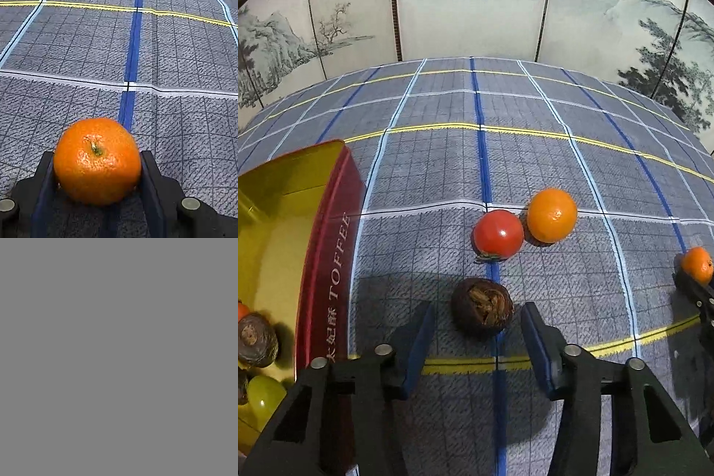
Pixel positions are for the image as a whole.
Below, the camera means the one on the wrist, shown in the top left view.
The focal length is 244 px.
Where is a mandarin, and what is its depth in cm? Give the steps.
Location: (97, 161)
Edge pixels: (53, 166), (140, 157)
Apparent size = sqrt((140 - 53)**2 + (166 - 157)**2) = 87 px
Real size ~ 3.7 cm
Depth = focal length * real size / apparent size = 244 * 3.7 / 87 = 10.4 cm
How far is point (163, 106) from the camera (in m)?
0.151
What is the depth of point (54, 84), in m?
0.166
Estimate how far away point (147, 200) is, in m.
0.088
